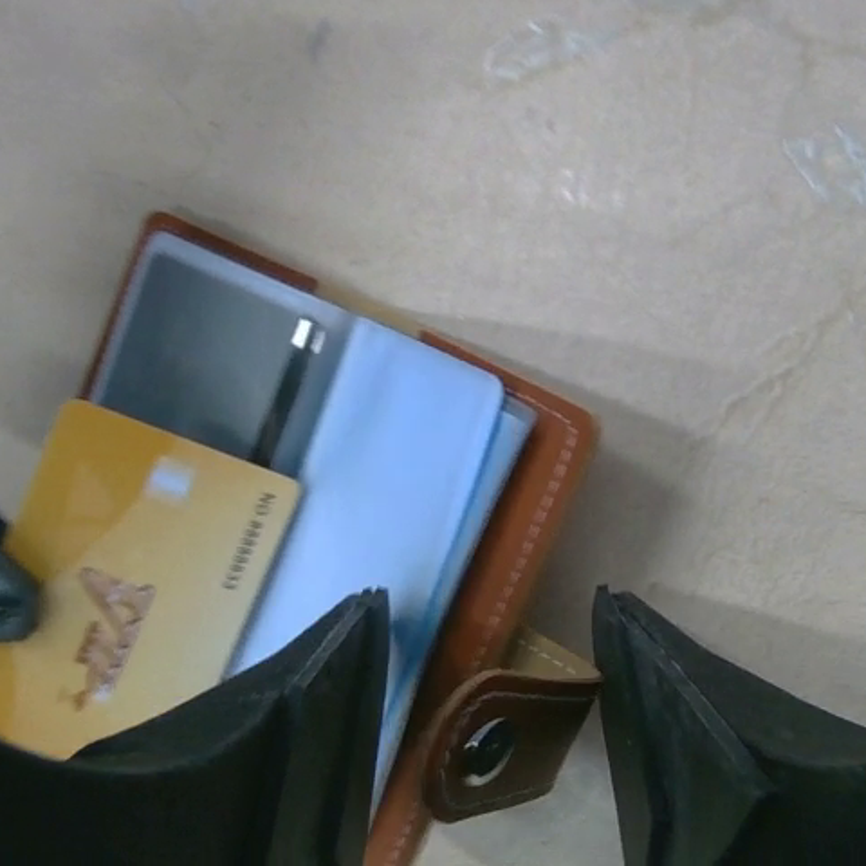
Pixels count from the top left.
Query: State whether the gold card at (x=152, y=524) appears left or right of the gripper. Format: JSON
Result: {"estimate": "left"}
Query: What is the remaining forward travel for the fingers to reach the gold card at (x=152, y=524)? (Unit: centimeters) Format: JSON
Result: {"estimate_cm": 2.2}
